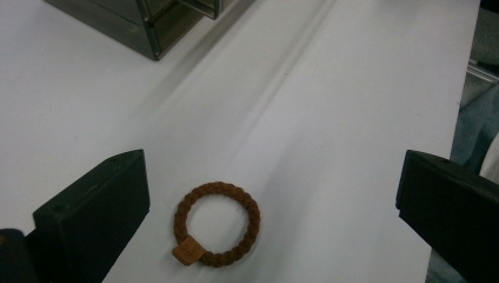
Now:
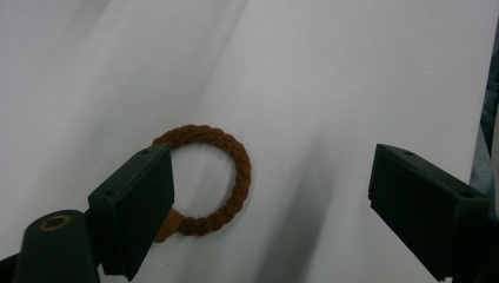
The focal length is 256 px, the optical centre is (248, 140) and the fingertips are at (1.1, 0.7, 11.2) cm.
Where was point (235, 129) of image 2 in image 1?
[253, 189]
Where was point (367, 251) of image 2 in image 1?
out of view
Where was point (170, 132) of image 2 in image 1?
[197, 188]
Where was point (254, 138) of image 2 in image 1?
[265, 198]
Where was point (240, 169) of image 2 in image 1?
[252, 220]
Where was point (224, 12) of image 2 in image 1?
[255, 103]
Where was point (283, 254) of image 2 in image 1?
out of view
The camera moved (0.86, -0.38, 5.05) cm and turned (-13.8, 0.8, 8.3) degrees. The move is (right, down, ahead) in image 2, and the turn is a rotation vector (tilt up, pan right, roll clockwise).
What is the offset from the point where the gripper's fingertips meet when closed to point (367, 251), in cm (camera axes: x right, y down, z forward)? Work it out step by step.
In image 1: out of view, so can't triangulate
Estimated depth ≈ 12.3 cm
Right of the camera = (x − centre x) × depth ÷ focal length = (367 − 248) × 12.3 ÷ 256 = 5.7 cm
Down from the camera = (y − centre y) × depth ÷ focal length = (251 − 140) × 12.3 ÷ 256 = 5.3 cm
Offset = (right, down, depth) − fingertips = (5.7, 5.3, 12.3) − (1.1, 0.7, 11.2) = (4.6, 4.6, 1.1) cm
If I closed now, would that point be between the fingertips? no
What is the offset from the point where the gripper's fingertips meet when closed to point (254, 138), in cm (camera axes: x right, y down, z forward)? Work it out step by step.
In image 1: (265, 198)
Lens distortion: small
Corrected for the turn = (265, 198) rotated by (13.8, -0.8, -8.3) degrees = (265, 133)
Parallax in x = 265 − 254 = 11 px
Pixels from centre = 265 − 248 = 17 px
Depth = (focal length × move right − pixels from centre × move ahead) ÷ parallax = (256 × 0.86 − 17 × 5.05) ÷ 11 = (220.16 − 85.85) ÷ 11 = 134.31 ÷ 11 = 12.2 cm
Right of the camera = (x − centre x) × depth ÷ focal length = (254 − 248) × 12.2 ÷ 256 = 0.3 cm
Down from the camera = (y − centre y) × depth ÷ focal length = (138 − 140) × 12.2 ÷ 256 = -0.1 cm
Offset = (right, down, depth) − fingertips = (0.3, -0.1, 12.2) − (1.1, 0.7, 11.2) = (-0.8, -0.8, 1.0) cm
If I closed now, would that point be between the fingertips? maybe
